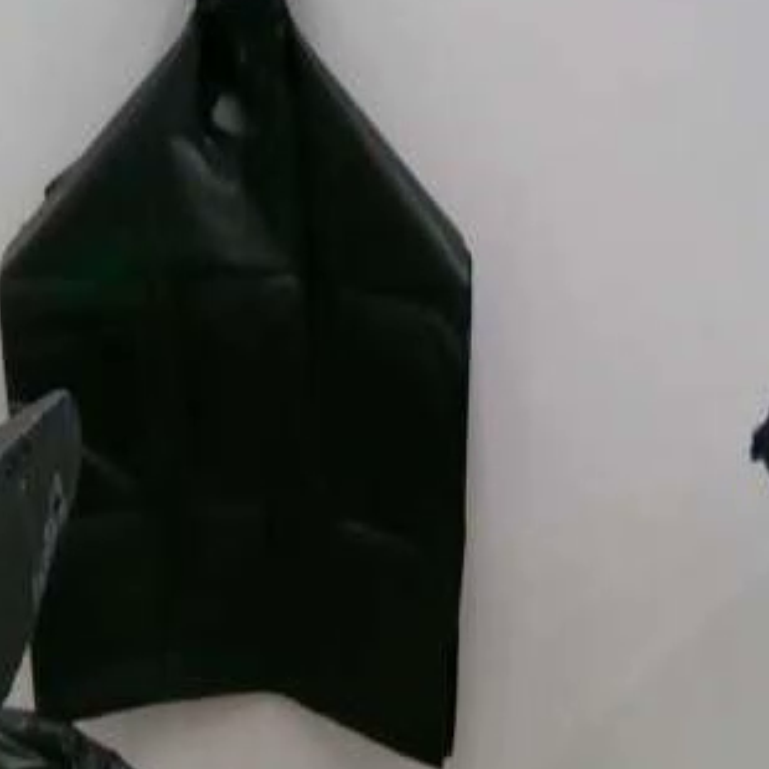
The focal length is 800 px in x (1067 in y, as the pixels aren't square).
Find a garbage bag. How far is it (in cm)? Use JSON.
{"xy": [236, 281], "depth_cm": 50.2}
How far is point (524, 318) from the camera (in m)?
0.514
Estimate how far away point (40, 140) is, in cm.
52.9
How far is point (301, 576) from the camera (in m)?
0.543
